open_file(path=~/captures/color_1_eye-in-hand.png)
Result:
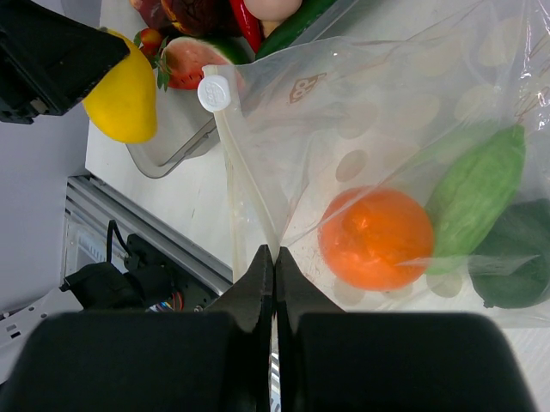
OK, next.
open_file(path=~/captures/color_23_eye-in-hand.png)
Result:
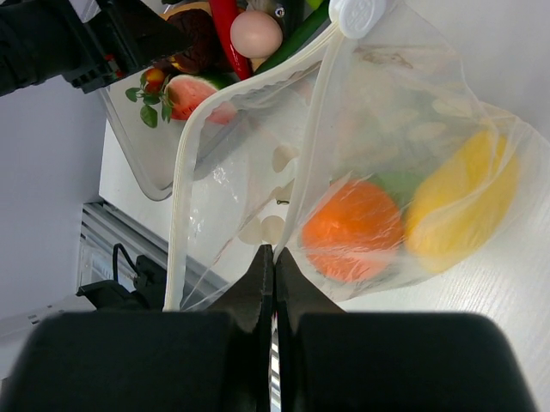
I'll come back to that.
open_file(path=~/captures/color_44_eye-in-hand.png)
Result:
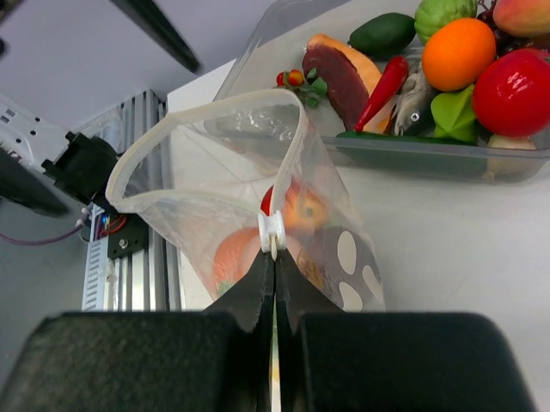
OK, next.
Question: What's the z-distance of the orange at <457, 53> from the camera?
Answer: Roughly 35.8 cm.

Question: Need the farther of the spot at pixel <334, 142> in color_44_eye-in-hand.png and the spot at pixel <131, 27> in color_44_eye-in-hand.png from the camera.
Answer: The spot at pixel <131, 27> in color_44_eye-in-hand.png.

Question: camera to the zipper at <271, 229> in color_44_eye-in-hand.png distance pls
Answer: Approximately 12.9 cm.

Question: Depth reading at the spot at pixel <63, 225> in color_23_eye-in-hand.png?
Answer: I'd estimate 70.0 cm.

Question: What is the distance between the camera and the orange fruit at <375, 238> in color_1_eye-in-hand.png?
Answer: Approximately 24.7 cm.

